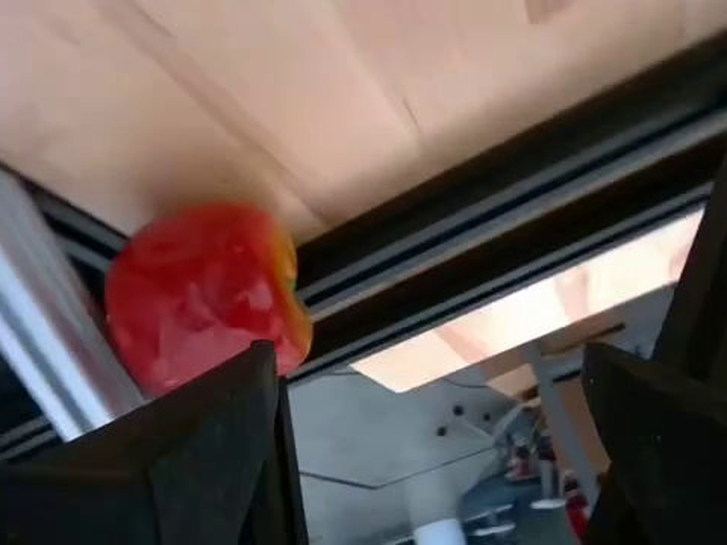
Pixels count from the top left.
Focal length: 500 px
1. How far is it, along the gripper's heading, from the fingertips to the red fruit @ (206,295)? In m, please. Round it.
0.03 m
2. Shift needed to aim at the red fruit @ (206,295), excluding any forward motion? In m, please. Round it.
0.06 m to the left, then 0.00 m up
